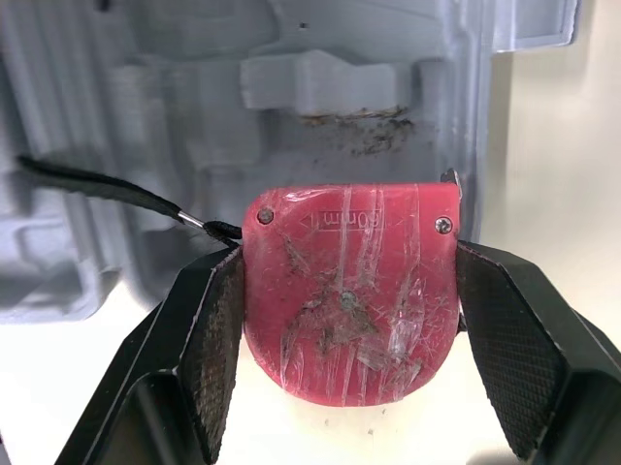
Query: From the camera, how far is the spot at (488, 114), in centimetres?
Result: Its depth is about 11.9 cm.
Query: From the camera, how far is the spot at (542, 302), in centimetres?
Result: Its depth is about 6.6 cm.
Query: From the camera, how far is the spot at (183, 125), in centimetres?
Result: Its depth is about 11.8 cm.
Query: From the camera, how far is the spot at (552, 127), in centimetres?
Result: Its depth is about 12.4 cm.
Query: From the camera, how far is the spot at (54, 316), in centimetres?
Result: Its depth is about 13.6 cm.
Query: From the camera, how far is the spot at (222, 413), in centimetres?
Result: Its depth is about 7.4 cm.
